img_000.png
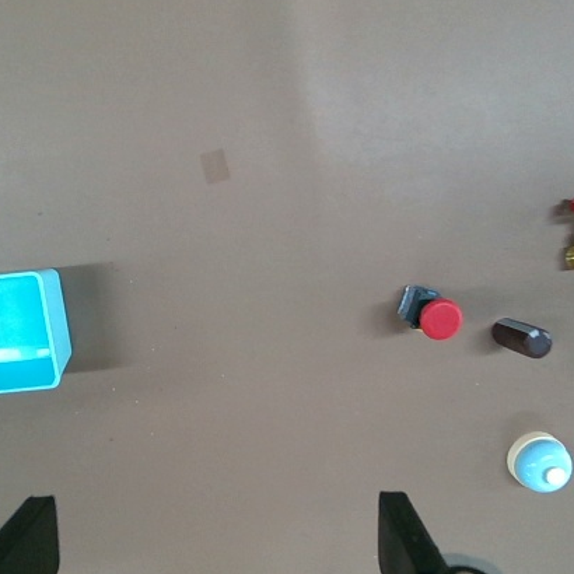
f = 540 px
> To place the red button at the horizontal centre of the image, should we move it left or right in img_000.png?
left
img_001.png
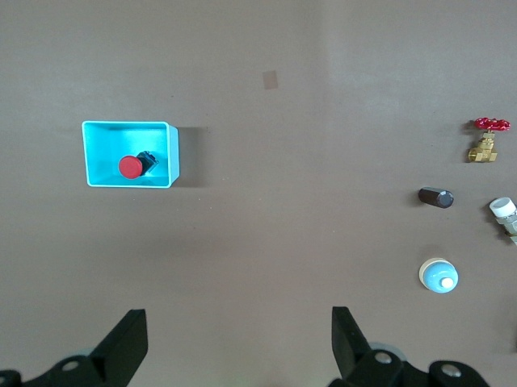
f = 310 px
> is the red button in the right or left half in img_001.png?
left
